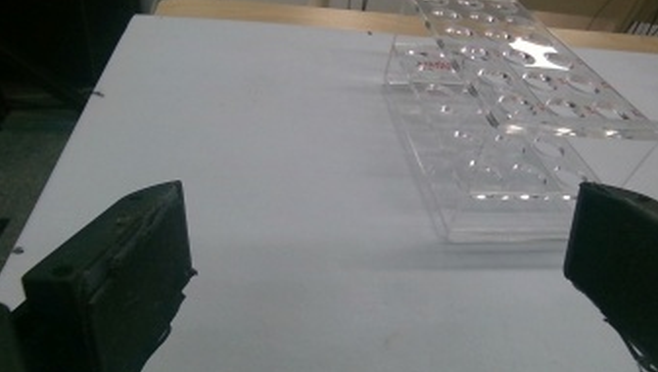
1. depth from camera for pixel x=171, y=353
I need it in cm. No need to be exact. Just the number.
16
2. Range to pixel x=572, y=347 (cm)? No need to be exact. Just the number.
18
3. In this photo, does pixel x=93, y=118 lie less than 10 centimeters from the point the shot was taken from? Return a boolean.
False
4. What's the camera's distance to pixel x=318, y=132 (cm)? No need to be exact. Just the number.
27
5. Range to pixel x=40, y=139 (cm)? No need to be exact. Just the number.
120
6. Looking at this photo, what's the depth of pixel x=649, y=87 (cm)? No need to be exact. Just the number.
38
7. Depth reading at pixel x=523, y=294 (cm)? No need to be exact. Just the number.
20
